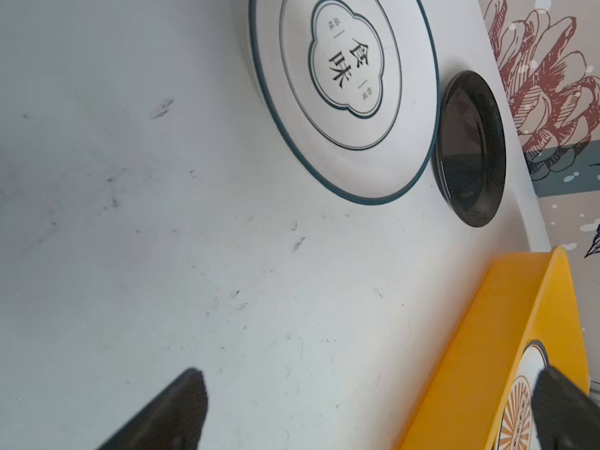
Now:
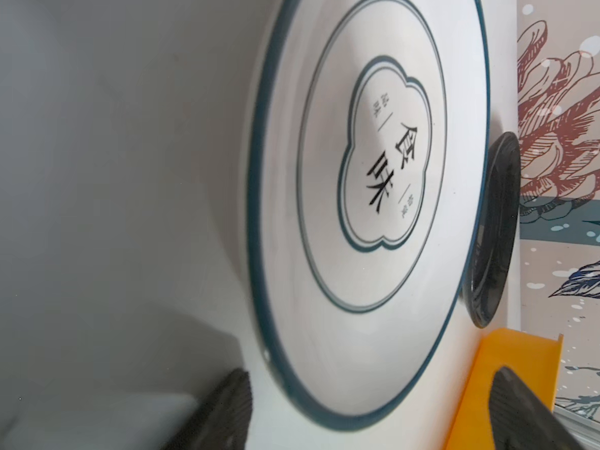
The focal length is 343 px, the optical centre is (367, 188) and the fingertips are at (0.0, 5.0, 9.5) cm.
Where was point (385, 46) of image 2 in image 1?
out of view
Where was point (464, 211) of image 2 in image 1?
[423, 114]
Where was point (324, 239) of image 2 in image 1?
[302, 85]
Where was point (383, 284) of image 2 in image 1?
[355, 137]
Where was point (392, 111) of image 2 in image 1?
[344, 29]
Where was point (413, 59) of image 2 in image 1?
[356, 2]
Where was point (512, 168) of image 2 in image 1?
[482, 97]
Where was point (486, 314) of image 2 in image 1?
[476, 214]
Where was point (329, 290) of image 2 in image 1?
[310, 118]
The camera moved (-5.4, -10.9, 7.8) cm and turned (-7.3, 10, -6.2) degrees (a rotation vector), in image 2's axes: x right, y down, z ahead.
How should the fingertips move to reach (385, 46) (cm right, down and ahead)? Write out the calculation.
Match in image 1: out of view, so can't triangulate
Depth by eye: about 13.7 cm
Right of the camera: about 0.7 cm
Down from the camera: about -5.3 cm
From the fingertips = (right, down, depth) - fingertips = (0.7, -5.3, 13.7) - (0.0, 5.0, 9.5) = (0.7, -10.3, 4.2) cm
Between the fingers? no
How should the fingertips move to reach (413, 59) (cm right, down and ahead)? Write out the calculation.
Match in image 1: (356, 2)
Lens distortion: small, but non-square pixels can throw off triangulation
Depth by eye: about 15.5 cm
Right of the camera: about 2.1 cm
Down from the camera: about -5.5 cm
From the fingertips = (right, down, depth) - fingertips = (2.1, -5.5, 15.5) - (0.0, 5.0, 9.5) = (2.1, -10.5, 6.0) cm
Between the fingers? no
